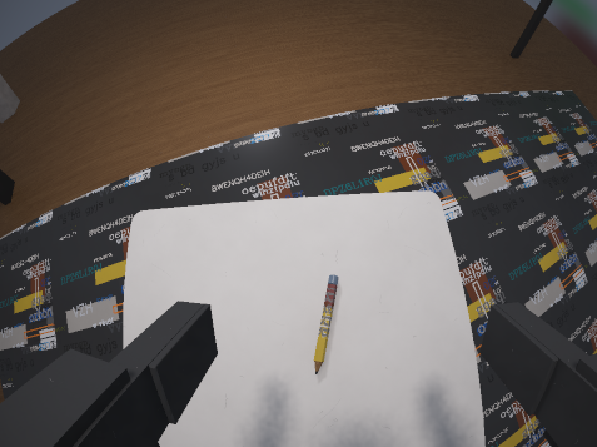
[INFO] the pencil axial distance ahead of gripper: 15.9 centimetres.
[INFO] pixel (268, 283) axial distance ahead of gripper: 18.3 centimetres.
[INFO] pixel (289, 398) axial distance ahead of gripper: 12.2 centimetres.
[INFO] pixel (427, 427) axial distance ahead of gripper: 11.0 centimetres.
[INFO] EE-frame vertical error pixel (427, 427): 19.2 centimetres down.
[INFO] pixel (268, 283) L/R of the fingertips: Left.
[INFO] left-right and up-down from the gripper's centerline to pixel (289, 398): 4.8 centimetres to the left, then 14.9 centimetres down.
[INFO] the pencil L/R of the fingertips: Left.
